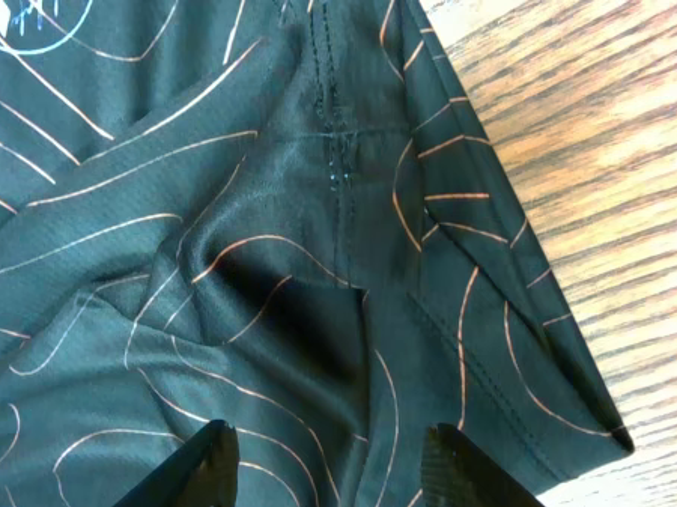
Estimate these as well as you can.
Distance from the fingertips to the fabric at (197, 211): 7.2 centimeters.
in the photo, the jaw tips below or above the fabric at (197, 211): Below.
